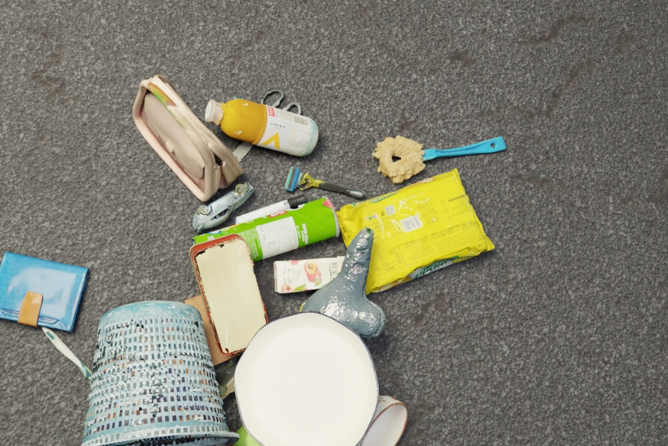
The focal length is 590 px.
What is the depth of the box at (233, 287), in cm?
88.8
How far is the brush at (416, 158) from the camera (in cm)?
105.5
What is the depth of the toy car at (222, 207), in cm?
97.4
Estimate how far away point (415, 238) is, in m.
0.968
